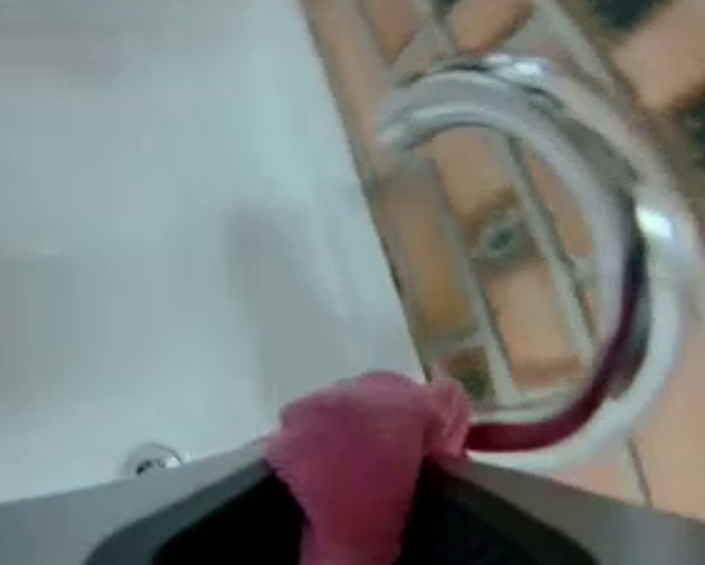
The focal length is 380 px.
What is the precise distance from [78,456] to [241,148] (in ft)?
1.024

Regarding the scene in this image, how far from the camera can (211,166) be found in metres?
0.324

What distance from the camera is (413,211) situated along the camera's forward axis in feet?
0.884

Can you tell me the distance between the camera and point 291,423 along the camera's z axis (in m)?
0.096

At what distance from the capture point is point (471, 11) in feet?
0.612

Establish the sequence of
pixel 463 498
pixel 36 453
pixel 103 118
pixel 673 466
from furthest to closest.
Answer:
1. pixel 103 118
2. pixel 36 453
3. pixel 673 466
4. pixel 463 498

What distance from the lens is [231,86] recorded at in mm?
354

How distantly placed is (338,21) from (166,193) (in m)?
0.232

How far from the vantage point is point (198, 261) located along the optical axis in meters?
0.300

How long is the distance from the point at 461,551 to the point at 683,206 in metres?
0.146

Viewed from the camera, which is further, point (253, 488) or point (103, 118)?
point (103, 118)

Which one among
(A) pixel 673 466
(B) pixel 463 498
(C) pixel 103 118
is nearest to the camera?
(B) pixel 463 498

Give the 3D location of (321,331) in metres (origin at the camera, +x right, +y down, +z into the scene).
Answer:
(-0.025, 0.039, 0.299)

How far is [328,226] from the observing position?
1.041ft

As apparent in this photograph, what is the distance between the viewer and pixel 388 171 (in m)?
0.288

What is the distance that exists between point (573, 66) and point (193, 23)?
1.337 ft

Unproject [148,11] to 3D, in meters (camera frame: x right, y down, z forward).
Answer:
(-0.234, -0.305, 0.334)

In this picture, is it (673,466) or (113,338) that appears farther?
(113,338)

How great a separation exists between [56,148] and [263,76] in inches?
8.76

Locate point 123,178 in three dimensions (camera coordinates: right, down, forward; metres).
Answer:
(-0.208, -0.091, 0.301)

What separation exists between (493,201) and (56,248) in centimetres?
34.8

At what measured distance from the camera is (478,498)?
0.073 metres
